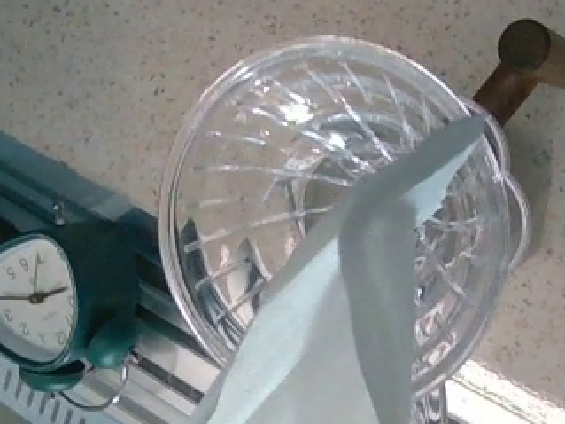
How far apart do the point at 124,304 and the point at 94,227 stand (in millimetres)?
48

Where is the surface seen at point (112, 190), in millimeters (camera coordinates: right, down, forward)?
(-102, -12, 446)

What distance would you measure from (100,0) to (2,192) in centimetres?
14.4

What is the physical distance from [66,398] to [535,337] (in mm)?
307

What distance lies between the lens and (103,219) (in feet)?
1.481

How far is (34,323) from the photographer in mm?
421

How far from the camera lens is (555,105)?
12.65 inches

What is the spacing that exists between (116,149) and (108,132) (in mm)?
12

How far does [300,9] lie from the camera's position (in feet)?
1.247

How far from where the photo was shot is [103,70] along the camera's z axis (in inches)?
17.39

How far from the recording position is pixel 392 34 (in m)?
0.357

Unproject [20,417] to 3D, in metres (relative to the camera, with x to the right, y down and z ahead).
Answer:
(-0.178, 0.142, 0.498)

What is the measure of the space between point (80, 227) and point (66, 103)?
0.084 meters

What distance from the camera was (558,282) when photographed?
12.81 inches

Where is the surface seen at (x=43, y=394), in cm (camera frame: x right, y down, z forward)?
(-15.8, 12.3, 48.5)

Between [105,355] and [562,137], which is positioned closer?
[562,137]

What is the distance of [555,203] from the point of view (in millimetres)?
324

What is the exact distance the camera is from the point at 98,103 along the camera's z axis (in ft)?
1.460

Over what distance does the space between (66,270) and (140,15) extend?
0.153m
